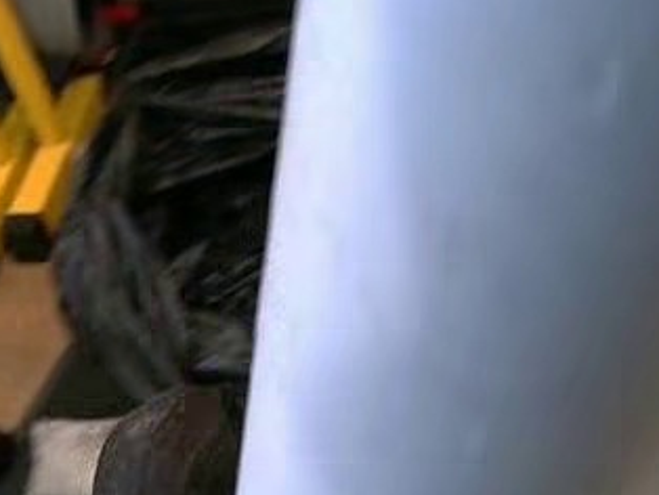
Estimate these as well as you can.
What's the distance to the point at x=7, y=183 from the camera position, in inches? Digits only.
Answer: 41.8
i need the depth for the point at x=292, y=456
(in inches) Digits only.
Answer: 2.3
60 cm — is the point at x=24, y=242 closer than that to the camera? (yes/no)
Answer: no
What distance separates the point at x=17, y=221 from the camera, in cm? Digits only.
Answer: 101.4
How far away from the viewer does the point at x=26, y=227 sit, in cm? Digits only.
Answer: 101.6
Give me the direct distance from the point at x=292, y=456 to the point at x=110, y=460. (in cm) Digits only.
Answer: 2.3
